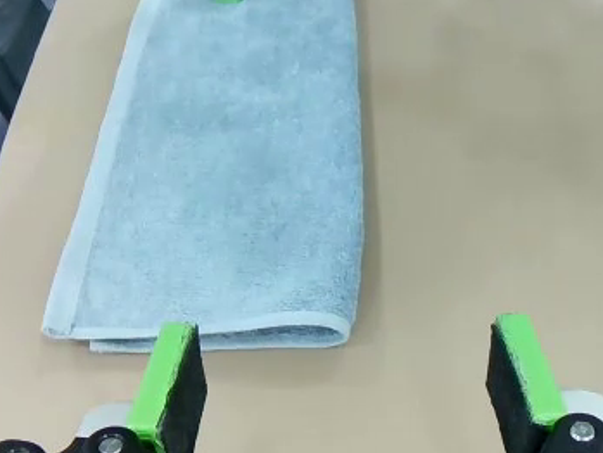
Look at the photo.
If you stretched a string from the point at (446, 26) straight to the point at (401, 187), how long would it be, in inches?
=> Around 6.0 in.
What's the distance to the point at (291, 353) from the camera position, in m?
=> Around 0.341 m.
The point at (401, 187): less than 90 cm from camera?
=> Yep.
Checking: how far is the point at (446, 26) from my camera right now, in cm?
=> Around 45.1 cm.
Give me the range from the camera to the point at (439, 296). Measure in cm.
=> Around 34.8 cm.
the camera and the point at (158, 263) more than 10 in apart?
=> Yep.
